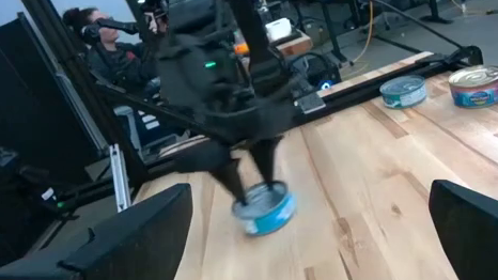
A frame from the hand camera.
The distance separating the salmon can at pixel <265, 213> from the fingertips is 35 centimeters.
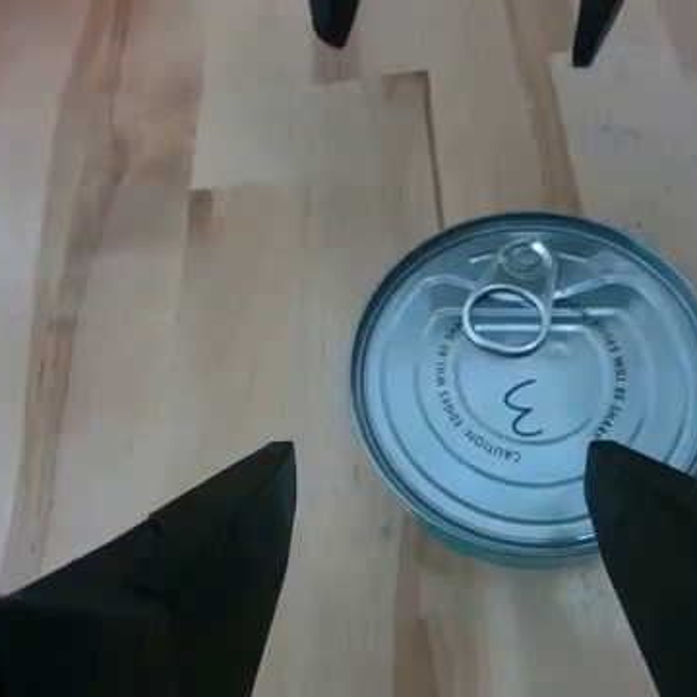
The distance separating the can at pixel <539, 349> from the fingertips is 5 centimeters.
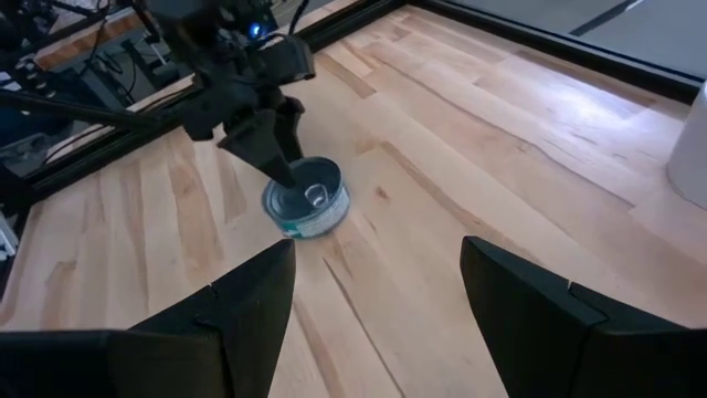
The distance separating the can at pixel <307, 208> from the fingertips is 25 centimeters.
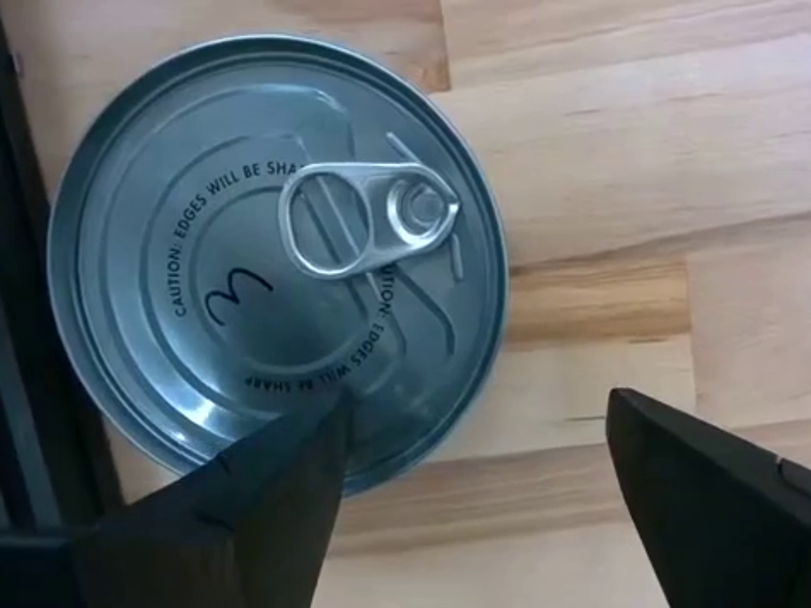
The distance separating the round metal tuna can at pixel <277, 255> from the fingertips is 5 centimeters.
